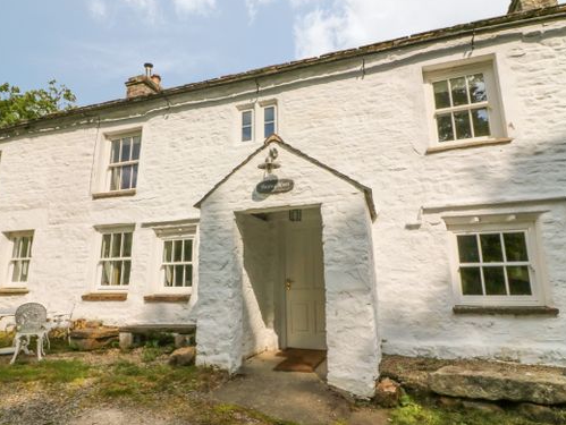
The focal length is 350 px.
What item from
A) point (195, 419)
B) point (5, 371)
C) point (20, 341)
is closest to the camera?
point (195, 419)

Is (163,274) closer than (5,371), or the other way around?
(5,371)

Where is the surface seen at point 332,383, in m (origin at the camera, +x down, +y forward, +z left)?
(2.38, 4.93, -0.68)

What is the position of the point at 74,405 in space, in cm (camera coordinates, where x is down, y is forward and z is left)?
(258, 450, 279)

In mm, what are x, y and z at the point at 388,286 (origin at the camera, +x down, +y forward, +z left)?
(1332, 6476, -1893)

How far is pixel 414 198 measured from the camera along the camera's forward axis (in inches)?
262

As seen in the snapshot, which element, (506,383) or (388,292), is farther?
(388,292)

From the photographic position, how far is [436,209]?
21.2ft

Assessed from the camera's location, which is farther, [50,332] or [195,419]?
[50,332]

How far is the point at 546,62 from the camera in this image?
6.58 metres

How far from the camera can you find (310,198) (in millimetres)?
5529

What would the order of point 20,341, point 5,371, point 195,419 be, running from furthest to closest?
point 20,341
point 5,371
point 195,419

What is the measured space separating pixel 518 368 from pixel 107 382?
6.12m

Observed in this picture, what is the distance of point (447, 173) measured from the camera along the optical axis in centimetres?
659

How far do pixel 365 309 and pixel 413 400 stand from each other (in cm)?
135

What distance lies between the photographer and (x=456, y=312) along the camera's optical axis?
6056mm

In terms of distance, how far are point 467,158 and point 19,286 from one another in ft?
37.5

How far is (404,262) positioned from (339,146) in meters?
2.64

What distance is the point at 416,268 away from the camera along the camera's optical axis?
6396mm

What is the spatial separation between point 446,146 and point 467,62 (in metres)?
1.82

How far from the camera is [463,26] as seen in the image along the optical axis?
6.90m

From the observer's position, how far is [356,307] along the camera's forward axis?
16.3ft

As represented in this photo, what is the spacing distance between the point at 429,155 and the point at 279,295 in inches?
159
